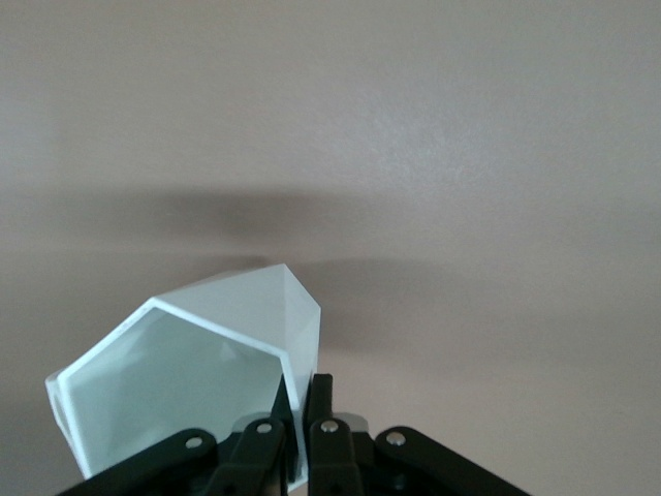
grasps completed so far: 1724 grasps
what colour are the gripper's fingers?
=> black
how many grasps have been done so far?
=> 1724 grasps have been completed so far.
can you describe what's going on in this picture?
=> a dark gripper at the bottom of the view has its fingers around the edge of a pale, faceted, open container that looks like a cup or small pot. behind it is a plain greyish-beige surface with some soft shadows and a faint shine.
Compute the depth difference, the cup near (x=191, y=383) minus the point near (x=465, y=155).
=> Approximately -60 mm.
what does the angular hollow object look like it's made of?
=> it looks like smooth plastic or maybe ceramic.
